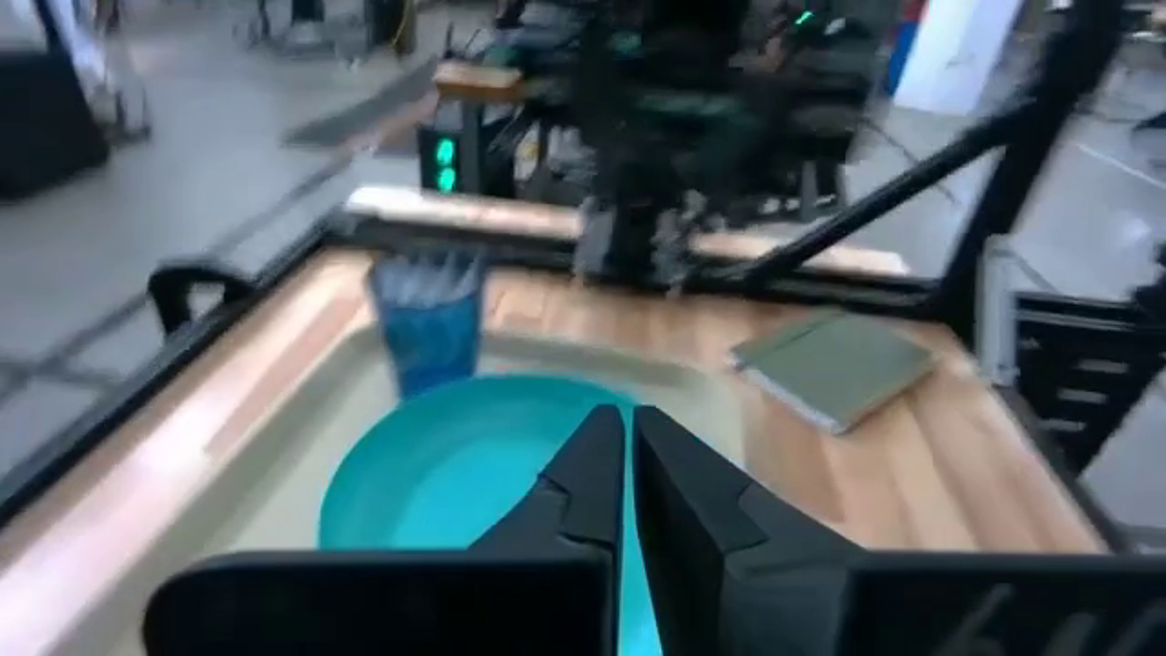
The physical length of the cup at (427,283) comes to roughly 10.4 cm.
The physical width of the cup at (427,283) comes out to 7.4 cm.
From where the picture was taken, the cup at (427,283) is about 45.7 cm away.
